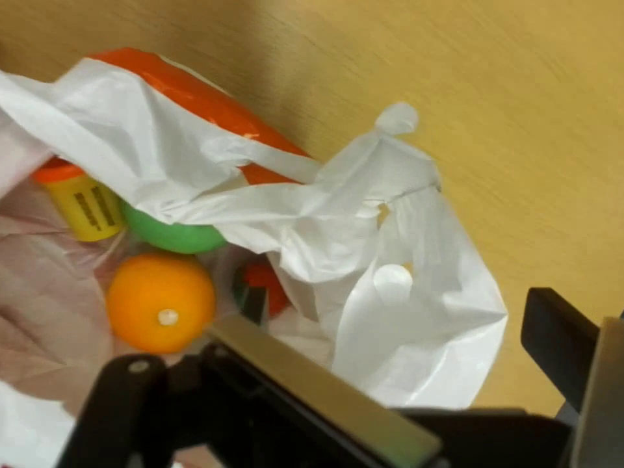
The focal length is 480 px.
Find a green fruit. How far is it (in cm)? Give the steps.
Location: (177, 238)
Endpoints: (126, 220), (220, 246)
Apparent size = sqrt((220 - 126)**2 + (246 - 220)**2) = 98 px
Actual size ~ 6.3 cm
Depth = focal length * actual size / apparent size = 480 * 6.3 / 98 = 30.9 cm
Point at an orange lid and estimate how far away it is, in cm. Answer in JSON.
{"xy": [59, 169], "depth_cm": 28.1}
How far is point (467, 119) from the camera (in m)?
0.407
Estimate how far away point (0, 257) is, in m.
0.319
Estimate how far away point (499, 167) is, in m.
0.433
